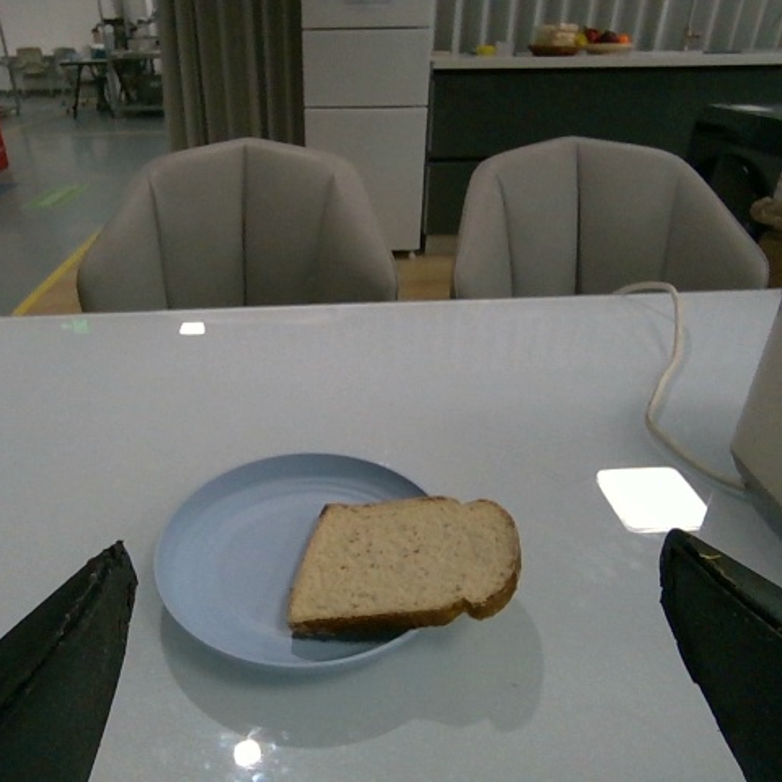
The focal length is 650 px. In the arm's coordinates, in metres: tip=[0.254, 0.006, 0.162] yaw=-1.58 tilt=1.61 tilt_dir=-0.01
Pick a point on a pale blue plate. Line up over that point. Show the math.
Pale blue plate: pixel (230, 553)
Spot straight below the gripper: below the image
Gap right in the image ~ -0.062 m
Gap up in the image ~ 0.270 m
Image right, in the arm's axes = (cos(yaw), sin(yaw)) = (cos(-1.58), sin(-1.58)) = (-0.009, -1.000)
Image up, in the arm's axes = (-sin(yaw), cos(yaw)) = (1.000, -0.009)
Move = gap right * image right + gap up * image up = -0.062 * (-0.009, -1.000) + 0.270 * (1.000, -0.009) = (0.271, 0.060) m
New position = tip + move = (0.254, 0.006) + (0.271, 0.060) = (0.525, 0.066) m
Length of the move = sqrt(0.271**2 + 0.060**2) = 0.278 m
Already lined up (within 0.02 m)? 0.278 >= 0.02, so no
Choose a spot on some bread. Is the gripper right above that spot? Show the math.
Bread: pixel (401, 562)
Spot straight below the gripper: below the image
Gap right in the image ~ 0.048 m
Gap up in the image ~ 0.226 m
Image right, in the arm's axes = (cos(yaw), sin(yaw)) = (cos(-1.58), sin(-1.58)) = (-0.009, -1.000)
Image up, in the arm's axes = (-sin(yaw), cos(yaw)) = (1.000, -0.009)
Move = gap right * image right + gap up * image up = 0.048 * (-0.009, -1.000) + 0.226 * (1.000, -0.009) = (0.226, -0.050) m
New position = tip + move = (0.254, 0.006) + (0.226, -0.050) = (0.480, -0.044) m
Length of the move = sqrt(0.226**2 + (-0.050)**2) = 0.231 m
Lined up (within 0.02 m)? 0.231 >= 0.02, so no
